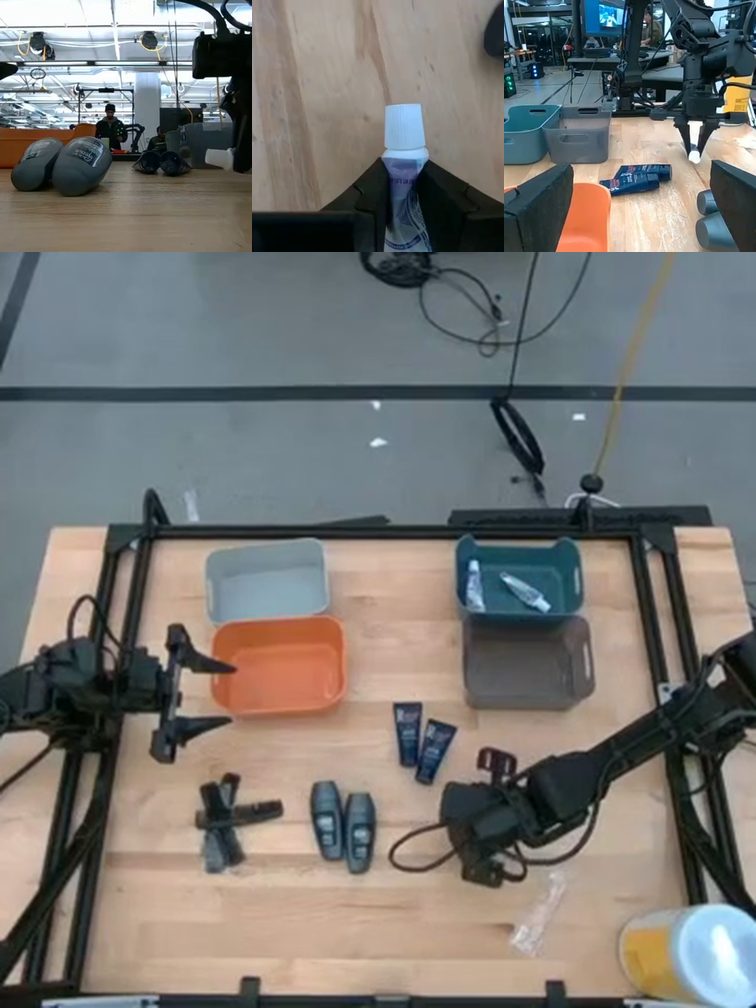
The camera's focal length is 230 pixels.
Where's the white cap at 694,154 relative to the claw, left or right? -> right
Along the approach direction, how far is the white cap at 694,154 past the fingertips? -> 310 millimetres
